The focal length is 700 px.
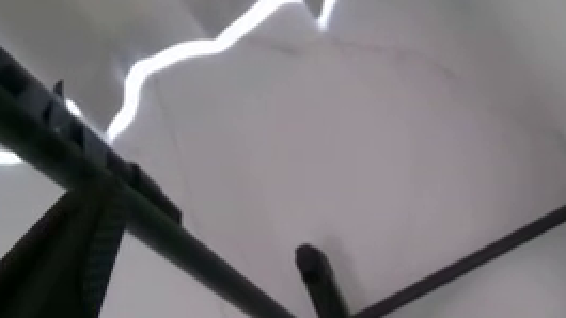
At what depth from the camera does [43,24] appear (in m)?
1.094

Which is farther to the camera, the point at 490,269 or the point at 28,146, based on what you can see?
the point at 490,269

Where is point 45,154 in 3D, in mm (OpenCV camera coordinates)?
(-131, -2, 396)

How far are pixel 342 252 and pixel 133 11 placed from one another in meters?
0.534

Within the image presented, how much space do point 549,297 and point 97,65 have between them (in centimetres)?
79.2

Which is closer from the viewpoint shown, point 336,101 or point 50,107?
point 50,107

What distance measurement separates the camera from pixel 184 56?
1239 mm

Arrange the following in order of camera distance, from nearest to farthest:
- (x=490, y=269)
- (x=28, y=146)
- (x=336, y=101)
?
(x=28, y=146) < (x=490, y=269) < (x=336, y=101)

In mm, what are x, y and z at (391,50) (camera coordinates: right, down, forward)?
(171, -169, 1090)

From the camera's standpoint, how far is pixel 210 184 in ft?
3.604

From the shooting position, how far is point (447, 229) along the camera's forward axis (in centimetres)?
90.5

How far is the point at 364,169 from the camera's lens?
3.289ft

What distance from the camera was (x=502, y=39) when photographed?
1.018 metres

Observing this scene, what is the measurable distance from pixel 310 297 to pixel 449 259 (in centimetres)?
18.8

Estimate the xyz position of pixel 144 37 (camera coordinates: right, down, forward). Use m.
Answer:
(-0.231, -0.203, 1.202)

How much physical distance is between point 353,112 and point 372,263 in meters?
0.252

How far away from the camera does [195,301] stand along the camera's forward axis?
1.001m

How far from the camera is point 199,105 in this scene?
3.899 feet

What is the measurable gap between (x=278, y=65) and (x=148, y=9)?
229mm

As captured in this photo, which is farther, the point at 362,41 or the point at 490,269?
the point at 362,41

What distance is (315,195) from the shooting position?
1013mm

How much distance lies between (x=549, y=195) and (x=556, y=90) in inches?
6.38

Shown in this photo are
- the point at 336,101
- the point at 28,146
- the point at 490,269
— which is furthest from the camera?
the point at 336,101
